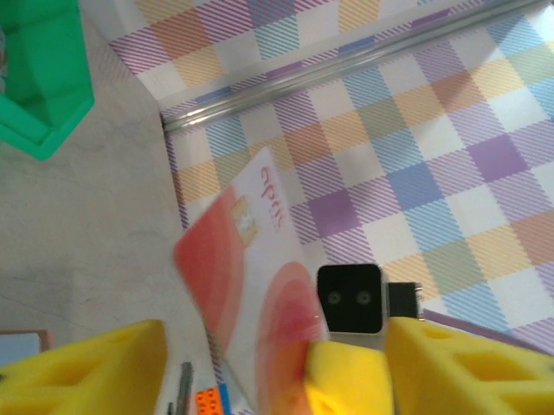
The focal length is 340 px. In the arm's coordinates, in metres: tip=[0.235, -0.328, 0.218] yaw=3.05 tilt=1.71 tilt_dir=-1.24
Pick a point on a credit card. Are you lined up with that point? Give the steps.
Credit card: at (247, 277)
Where the gripper would land if lowered vertically: (275, 337)
Offset right in the image ≈ -0.020 m
Offset up in the image ≈ -0.010 m (as if seen from straight overhead; perspective puts the point's pixel above the landing spot)
Image right, in the arm's axes = (cos(yaw), sin(yaw)) = (cos(3.05), sin(3.05)) = (-0.996, 0.091)
Image up, in the arm's axes = (-sin(yaw), cos(yaw)) = (-0.091, -0.996)
Move = offset right · image right + offset up · image up = -0.020 · (-0.996, 0.091) + (-0.010) · (-0.091, -0.996) = (0.021, 0.008) m
Goal = tip + move = (0.235, -0.328) + (0.021, 0.008) = (0.256, -0.320) m
Distance to move = √(0.021² + 0.008²) = 0.022 m
Lined up (within 0.02 m)? 0.022 ≥ 0.02, so no
